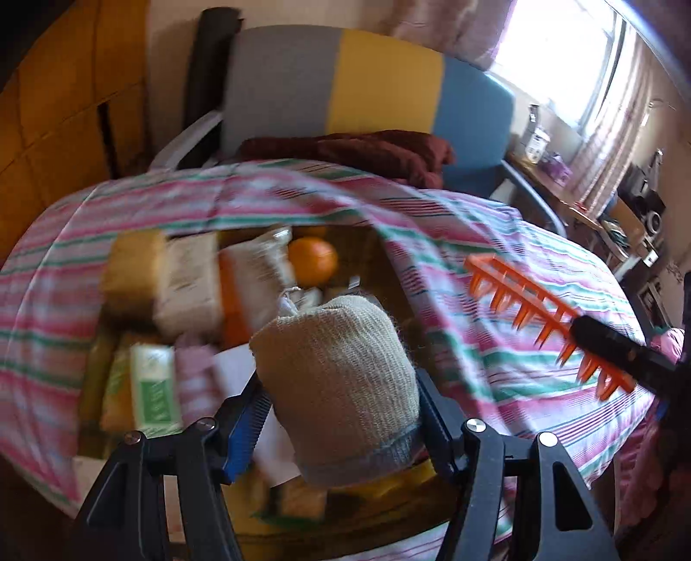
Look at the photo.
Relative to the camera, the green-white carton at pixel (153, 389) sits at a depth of 13.8 cm.
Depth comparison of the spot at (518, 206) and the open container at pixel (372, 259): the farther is the spot at (518, 206).
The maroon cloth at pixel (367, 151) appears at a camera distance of 57.4 cm.
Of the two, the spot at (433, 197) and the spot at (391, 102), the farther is the spot at (391, 102).
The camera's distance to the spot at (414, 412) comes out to 8.8 cm.
